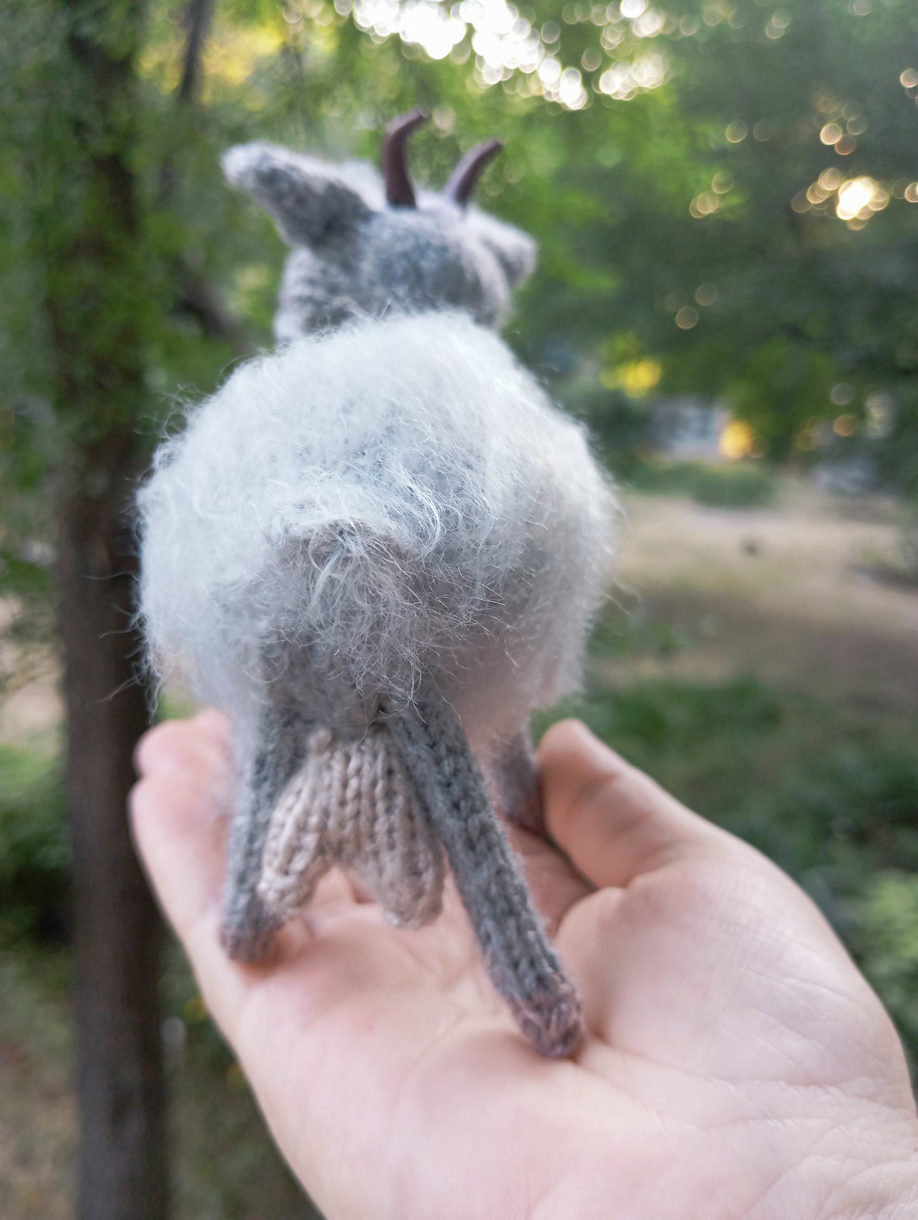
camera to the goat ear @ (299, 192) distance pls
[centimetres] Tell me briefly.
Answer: Depth: 13.4 centimeters.
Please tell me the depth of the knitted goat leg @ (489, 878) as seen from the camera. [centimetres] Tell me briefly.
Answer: I'd estimate 12.2 centimeters.
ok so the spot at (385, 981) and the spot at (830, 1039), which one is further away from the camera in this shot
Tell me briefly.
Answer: It would be the spot at (385, 981).
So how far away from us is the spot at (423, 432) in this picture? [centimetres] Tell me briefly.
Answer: Estimated at 10.8 centimeters.
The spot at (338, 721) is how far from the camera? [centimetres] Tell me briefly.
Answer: Somewhere near 12.2 centimeters.
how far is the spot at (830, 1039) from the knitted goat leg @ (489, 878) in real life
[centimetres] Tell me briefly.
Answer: That's roughly 5.7 centimeters.
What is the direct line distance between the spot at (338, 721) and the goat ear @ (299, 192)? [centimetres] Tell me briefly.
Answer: I get 8.1 centimeters.
